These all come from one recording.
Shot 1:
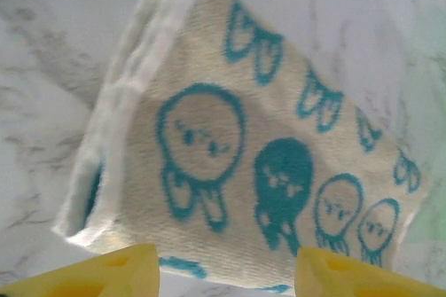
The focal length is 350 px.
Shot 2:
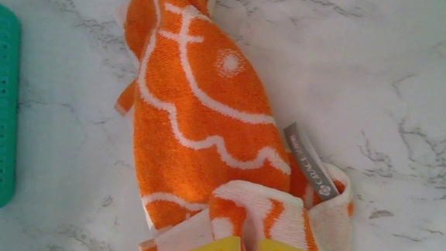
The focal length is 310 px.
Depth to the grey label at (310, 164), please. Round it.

~20cm

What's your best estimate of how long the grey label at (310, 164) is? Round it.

~6cm

